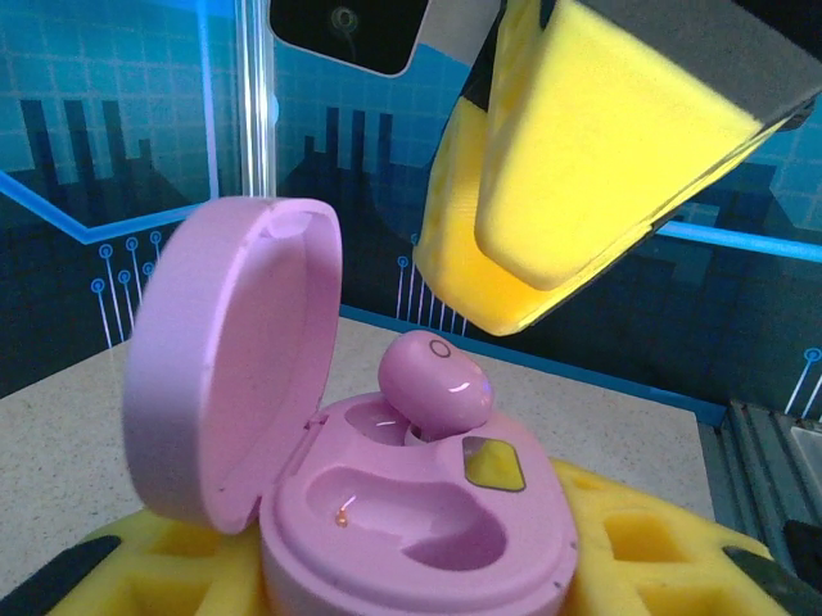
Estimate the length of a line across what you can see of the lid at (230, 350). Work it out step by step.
Physical span ≈ 3.5 cm
Edge pixels: (184, 519), (272, 199)
Span in pixels = √((272 - 184)² + (519 - 199)²) = 332 px
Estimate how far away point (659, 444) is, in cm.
54.7
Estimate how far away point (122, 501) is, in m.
0.417
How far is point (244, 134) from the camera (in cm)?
75.0
